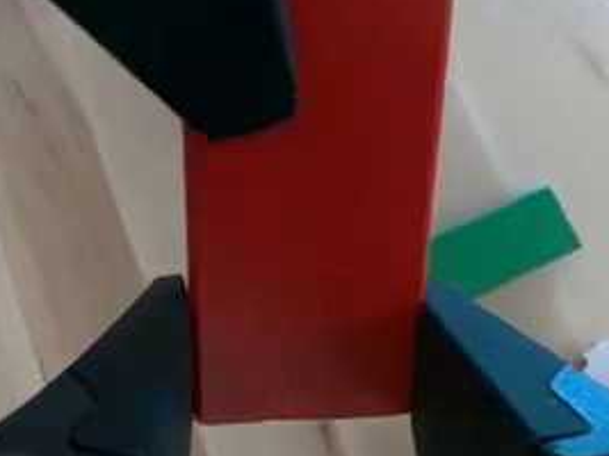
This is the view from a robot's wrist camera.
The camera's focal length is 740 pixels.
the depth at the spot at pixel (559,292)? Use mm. approximately 278 mm
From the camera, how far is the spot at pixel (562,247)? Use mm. approximately 266 mm
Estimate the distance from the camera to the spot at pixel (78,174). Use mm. approximately 265 mm
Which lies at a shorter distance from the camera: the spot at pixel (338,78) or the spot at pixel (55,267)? the spot at pixel (338,78)
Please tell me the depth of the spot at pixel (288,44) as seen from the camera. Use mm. approximately 76 mm
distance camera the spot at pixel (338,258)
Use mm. approximately 88 mm
